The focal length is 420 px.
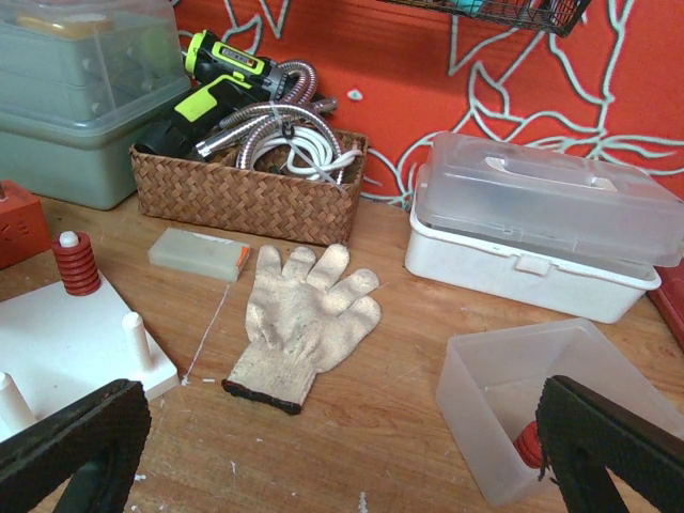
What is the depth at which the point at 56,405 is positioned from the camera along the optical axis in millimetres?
294

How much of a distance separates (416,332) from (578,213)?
0.199 m

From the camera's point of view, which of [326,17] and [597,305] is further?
[326,17]

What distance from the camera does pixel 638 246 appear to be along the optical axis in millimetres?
408

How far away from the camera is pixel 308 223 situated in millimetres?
475

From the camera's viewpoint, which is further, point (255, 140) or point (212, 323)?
point (255, 140)

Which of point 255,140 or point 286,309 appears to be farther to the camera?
point 255,140

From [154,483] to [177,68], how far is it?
0.487 m

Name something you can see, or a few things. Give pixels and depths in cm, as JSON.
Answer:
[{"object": "glove", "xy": [304, 321], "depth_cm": 38.1}, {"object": "table", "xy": [384, 426], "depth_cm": 33.4}]

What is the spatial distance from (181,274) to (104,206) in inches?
5.84

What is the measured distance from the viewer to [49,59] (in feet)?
1.307

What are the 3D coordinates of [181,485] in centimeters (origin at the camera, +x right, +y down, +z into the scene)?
(-10.7, 15.7, 27.9)

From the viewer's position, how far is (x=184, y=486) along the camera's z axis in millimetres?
278

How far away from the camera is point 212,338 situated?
1.244 ft

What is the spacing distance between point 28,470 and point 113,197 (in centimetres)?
49.6

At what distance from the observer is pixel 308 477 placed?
0.969 ft

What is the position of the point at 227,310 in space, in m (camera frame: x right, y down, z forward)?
(-0.110, 0.055, 0.409)

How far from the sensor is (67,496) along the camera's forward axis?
0.080 m
